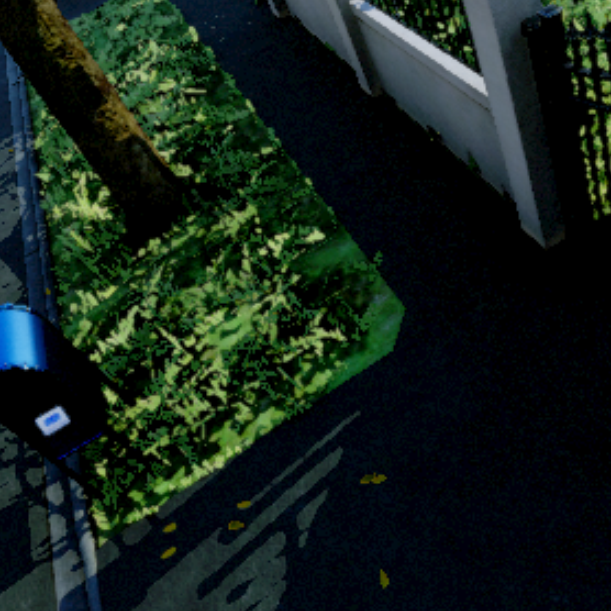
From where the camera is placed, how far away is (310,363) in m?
5.60

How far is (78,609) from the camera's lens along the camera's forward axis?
516 centimetres

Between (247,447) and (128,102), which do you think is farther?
(128,102)

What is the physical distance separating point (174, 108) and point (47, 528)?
223 inches

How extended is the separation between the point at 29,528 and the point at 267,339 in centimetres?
220

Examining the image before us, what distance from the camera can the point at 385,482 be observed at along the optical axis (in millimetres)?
4617

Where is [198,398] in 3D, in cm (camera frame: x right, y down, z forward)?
(-78, 72, 589)

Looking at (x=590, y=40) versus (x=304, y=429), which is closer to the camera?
(x=590, y=40)

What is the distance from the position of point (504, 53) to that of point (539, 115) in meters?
0.58

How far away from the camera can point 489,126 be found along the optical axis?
5355 mm

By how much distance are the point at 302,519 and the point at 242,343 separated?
5.82 ft

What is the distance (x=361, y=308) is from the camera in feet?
18.8

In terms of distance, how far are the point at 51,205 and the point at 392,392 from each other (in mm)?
5828

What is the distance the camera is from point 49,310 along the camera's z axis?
763cm

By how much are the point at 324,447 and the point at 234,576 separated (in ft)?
3.19

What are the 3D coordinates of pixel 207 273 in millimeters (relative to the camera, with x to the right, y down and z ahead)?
(-841, -321, 6827)

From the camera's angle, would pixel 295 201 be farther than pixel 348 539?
Yes

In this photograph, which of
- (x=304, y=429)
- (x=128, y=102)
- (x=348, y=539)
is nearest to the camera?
(x=348, y=539)

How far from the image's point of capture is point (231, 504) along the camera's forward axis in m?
5.09

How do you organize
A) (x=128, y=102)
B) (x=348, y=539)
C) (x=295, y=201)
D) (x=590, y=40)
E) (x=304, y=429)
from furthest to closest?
1. (x=128, y=102)
2. (x=295, y=201)
3. (x=304, y=429)
4. (x=348, y=539)
5. (x=590, y=40)

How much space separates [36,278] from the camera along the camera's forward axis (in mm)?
8272

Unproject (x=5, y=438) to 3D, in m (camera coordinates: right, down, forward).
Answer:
(-2.45, 1.10, 6.64)

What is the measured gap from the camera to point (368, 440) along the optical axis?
192 inches
